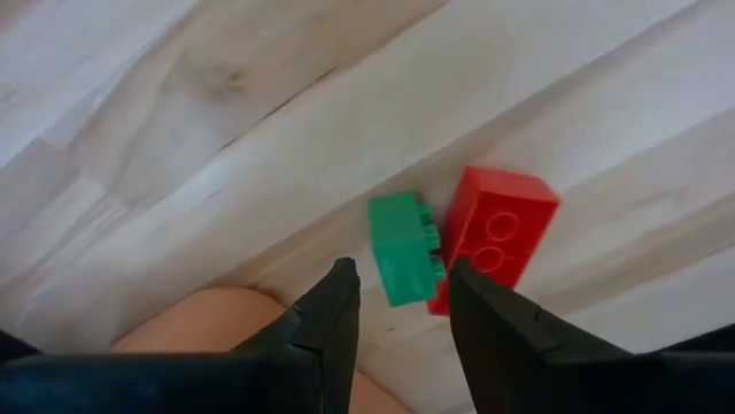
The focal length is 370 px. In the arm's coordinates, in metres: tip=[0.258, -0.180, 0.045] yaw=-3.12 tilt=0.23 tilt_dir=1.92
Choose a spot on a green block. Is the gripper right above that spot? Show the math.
Green block: at (404, 235)
Going straight down, the gripper lands at: (392, 218)
Error right in the image ≈ 0.004 m
Error up in the image ≈ -0.003 m
Image right, in the arm's axes = (cos(yaw), sin(yaw)) = (cos(-3.12), sin(-3.12)) = (-1.000, -0.022)
Image up, in the arm's axes = (-sin(yaw), cos(yaw)) = (0.022, -1.000)
Move = error right × image right + error up × image up = 0.004 × (-1.000, -0.022) + (-0.003) × (0.022, -1.000) = (-0.004, 0.003) m
New position = tip + move = (0.258, -0.180) + (-0.004, 0.003) = (0.254, -0.177) m
Distance to move = √((-0.004)² + 0.003²) = 0.005 m
Lined up (within 0.02 m)? 0.005 < 0.02, so yes
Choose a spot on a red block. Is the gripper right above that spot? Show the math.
Red block: at (507, 201)
Going straight down, the gripper lands at: (392, 218)
Error right in the image ≈ 0.041 m
Error up in the image ≈ 0.006 m
Image right, in the arm's axes = (cos(yaw), sin(yaw)) = (cos(-3.12), sin(-3.12)) = (-1.000, -0.022)
Image up, in the arm's axes = (-sin(yaw), cos(yaw)) = (0.022, -1.000)
Move = error right × image right + error up × image up = 0.041 × (-1.000, -0.022) + 0.006 × (0.022, -1.000) = (-0.041, -0.007) m
New position = tip + move = (0.258, -0.180) + (-0.041, -0.007) = (0.217, -0.187) m
Distance to move = √((-0.041)² + (-0.007)²) = 0.042 m
Lined up (within 0.02 m)? 0.042 ≥ 0.02, so no
